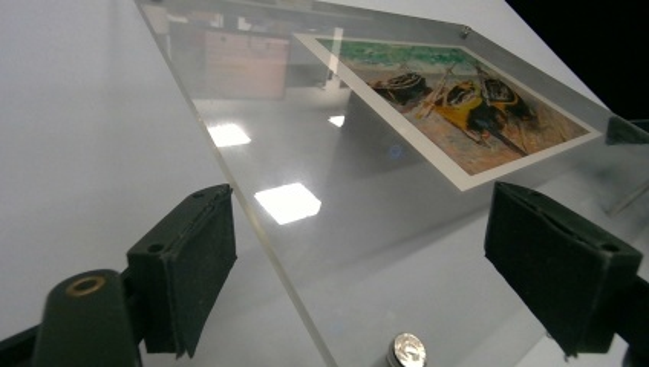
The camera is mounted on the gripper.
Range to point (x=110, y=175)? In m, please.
Estimated at 0.13 m.

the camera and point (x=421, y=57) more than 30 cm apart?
No.

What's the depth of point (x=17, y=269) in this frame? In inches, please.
Its depth is about 4 in.

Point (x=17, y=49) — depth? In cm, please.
I'd say 15 cm.

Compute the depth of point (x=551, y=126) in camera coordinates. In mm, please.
Around 215 mm.

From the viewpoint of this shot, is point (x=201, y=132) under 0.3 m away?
Yes.

